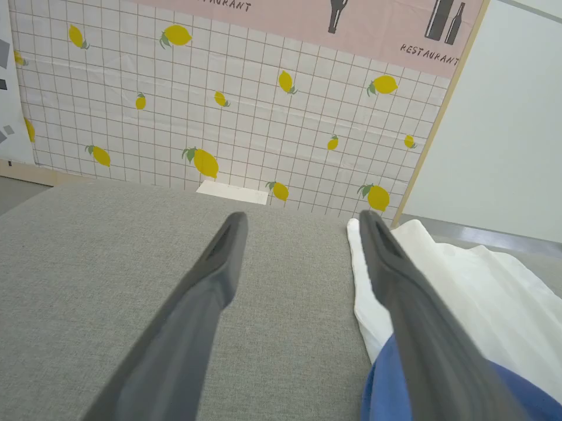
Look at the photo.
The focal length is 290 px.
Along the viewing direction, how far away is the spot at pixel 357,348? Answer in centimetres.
~24.8 centimetres
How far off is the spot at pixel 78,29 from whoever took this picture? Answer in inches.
~30.1 inches
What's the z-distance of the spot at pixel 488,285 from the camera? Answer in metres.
~0.363 metres
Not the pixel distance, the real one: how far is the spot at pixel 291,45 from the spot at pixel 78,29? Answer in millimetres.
~590 millimetres
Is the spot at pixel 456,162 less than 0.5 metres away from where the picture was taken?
No
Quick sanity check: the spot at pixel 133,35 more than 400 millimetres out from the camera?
Yes
